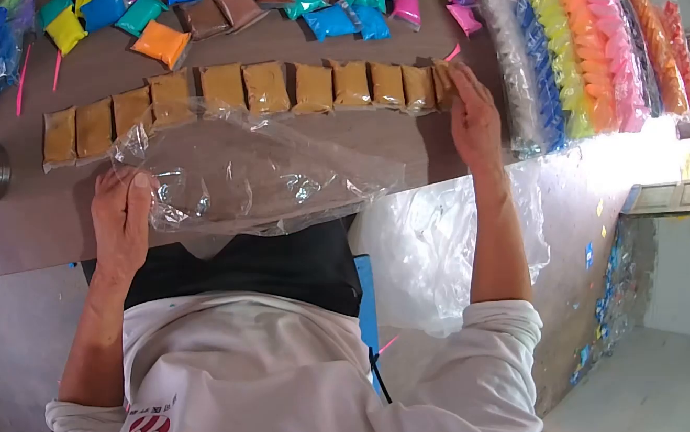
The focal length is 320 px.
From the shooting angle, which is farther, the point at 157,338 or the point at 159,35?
the point at 157,338

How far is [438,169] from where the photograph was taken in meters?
0.43

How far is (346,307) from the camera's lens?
1.517ft

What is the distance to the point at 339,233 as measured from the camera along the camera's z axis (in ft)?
1.58

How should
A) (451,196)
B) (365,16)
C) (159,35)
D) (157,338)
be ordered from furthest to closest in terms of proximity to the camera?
(451,196) → (365,16) → (157,338) → (159,35)

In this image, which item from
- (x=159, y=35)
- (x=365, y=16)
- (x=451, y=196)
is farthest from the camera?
(x=451, y=196)

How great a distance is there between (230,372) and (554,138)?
532 mm

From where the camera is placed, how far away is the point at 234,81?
1.091ft

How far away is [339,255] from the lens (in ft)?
1.57

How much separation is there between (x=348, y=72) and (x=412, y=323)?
0.54 meters

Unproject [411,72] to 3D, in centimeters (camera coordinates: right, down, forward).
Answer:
(9.4, -19.6, 40.7)

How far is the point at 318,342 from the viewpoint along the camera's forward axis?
38.2cm

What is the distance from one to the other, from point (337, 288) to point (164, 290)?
0.25m

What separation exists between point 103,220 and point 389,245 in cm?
52.3

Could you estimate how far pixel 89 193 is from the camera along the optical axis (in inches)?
11.17

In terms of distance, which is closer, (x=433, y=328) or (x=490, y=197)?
(x=490, y=197)

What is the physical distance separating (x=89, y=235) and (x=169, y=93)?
19.3 centimetres

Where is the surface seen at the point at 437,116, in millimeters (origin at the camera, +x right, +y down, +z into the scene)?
(132, -137, 422)

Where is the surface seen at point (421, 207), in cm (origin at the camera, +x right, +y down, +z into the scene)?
(14.6, -1.5, 60.5)

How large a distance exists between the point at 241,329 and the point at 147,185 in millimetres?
190

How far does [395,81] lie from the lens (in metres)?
0.40

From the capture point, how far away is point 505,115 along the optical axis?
474 millimetres

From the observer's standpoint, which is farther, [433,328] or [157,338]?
[433,328]
